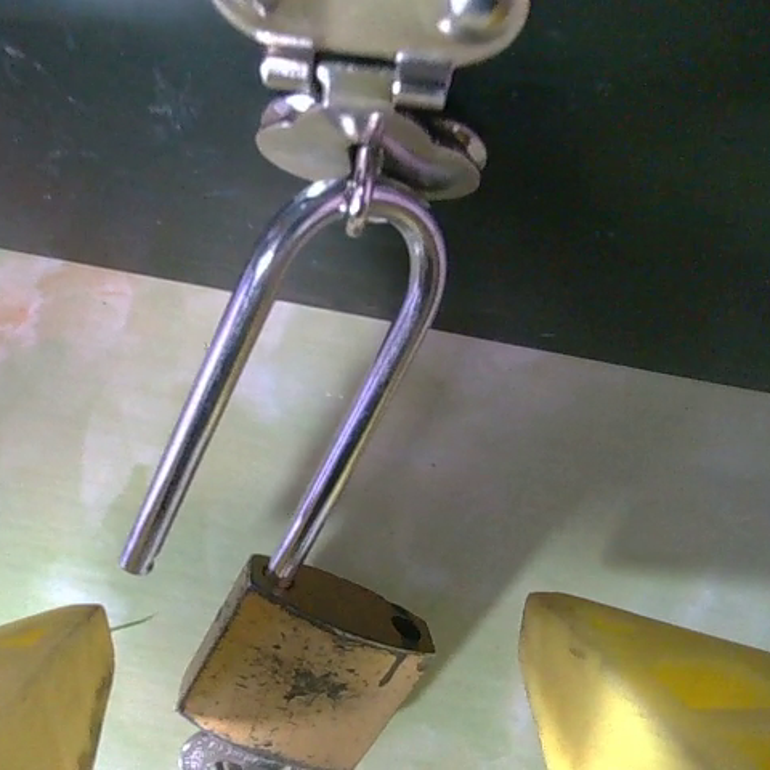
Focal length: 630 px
Straight-line range from the fingertips to the brass padlock seen at [308, 661]: 6 mm.
